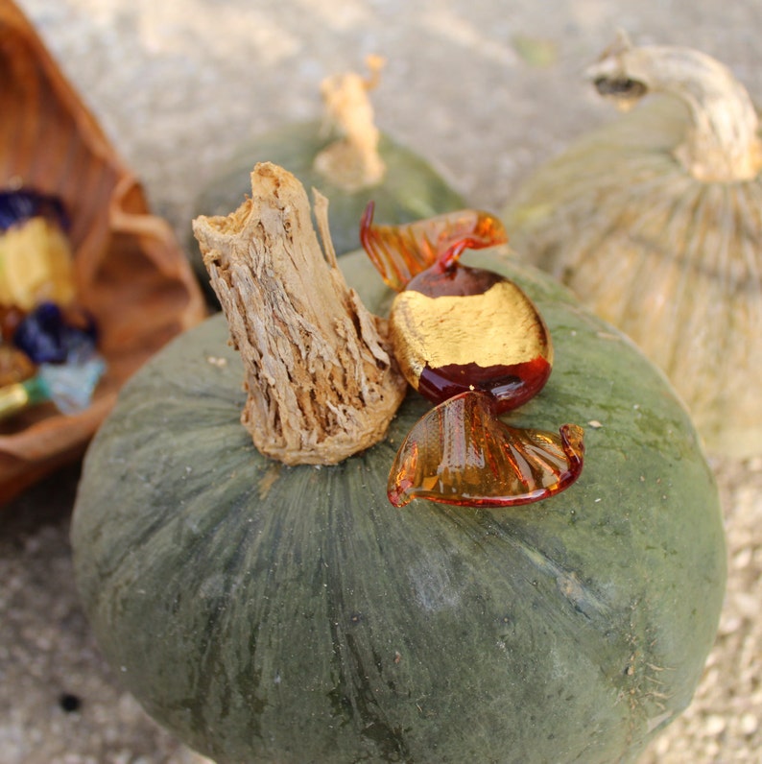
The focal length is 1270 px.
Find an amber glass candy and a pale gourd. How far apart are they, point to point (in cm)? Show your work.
Amber glass candy: pixel (466, 368), depth ≈ 33.6 cm
Pale gourd: pixel (664, 228), depth ≈ 44.0 cm
Gap across the image ≈ 9.0 cm
Depth gap = 44.0 - 33.6 = 10.4 cm
Total distance = sqrt(gap across the image^2 + depth gap^2) = sqrt(9.0^2 + 10.4^2) = 13.8 cm
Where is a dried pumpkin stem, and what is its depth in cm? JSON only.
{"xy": [299, 327], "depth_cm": 33.5}
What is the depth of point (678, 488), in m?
0.351
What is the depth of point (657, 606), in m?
0.341
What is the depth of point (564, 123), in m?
0.657
